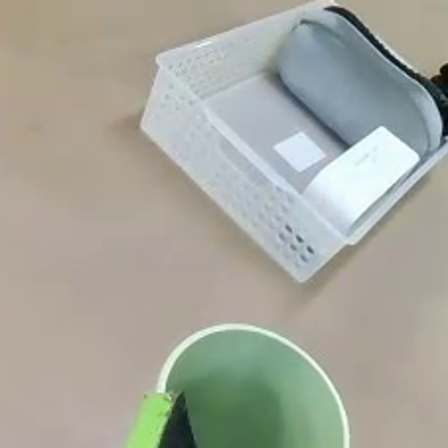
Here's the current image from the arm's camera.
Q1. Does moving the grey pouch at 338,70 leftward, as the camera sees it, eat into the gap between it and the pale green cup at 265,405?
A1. Yes

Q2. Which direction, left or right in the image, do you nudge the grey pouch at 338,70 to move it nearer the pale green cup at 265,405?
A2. Left

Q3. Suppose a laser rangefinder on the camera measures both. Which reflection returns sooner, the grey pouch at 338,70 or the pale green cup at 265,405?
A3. The pale green cup

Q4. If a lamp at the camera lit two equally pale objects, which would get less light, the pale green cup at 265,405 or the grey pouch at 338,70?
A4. The grey pouch

